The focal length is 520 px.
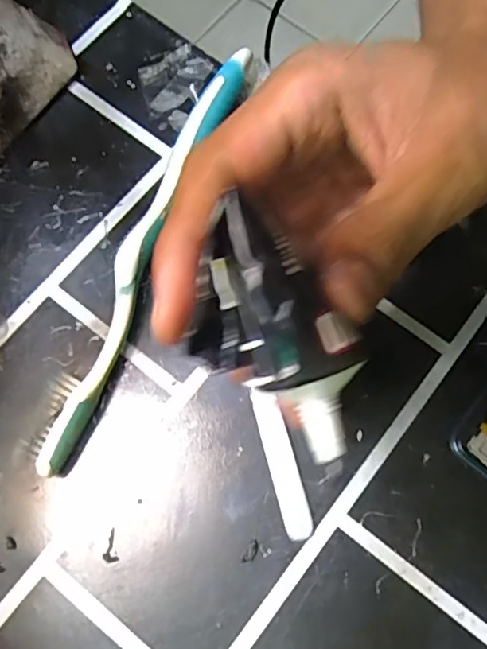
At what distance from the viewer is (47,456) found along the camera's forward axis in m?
0.18

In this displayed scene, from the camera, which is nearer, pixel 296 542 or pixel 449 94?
pixel 449 94

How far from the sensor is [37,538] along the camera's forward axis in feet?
0.60

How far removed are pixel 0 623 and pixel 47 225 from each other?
0.490 ft

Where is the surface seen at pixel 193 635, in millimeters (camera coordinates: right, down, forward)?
(-17, 105, 170)

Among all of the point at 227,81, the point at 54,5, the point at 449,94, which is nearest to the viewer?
the point at 449,94

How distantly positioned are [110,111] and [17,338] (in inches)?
4.20

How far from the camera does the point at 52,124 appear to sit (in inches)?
9.20

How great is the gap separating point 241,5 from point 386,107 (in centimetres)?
134.5

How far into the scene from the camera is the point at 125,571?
6.95 inches

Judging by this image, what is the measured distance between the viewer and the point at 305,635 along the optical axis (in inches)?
6.59

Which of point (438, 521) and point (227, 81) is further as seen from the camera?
point (227, 81)

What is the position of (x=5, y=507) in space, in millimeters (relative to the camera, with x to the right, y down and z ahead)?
(-85, 66, 186)

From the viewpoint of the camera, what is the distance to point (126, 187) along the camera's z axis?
0.726ft

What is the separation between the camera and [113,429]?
19.2cm

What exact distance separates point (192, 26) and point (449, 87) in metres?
1.27

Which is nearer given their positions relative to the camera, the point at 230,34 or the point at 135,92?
the point at 135,92

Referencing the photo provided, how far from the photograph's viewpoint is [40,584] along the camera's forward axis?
0.18 metres

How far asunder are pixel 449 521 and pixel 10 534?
156 mm

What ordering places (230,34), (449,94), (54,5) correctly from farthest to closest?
(230,34), (54,5), (449,94)

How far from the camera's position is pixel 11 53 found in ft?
0.79

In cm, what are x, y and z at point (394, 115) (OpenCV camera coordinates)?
(4.1, -5.6, 14.1)
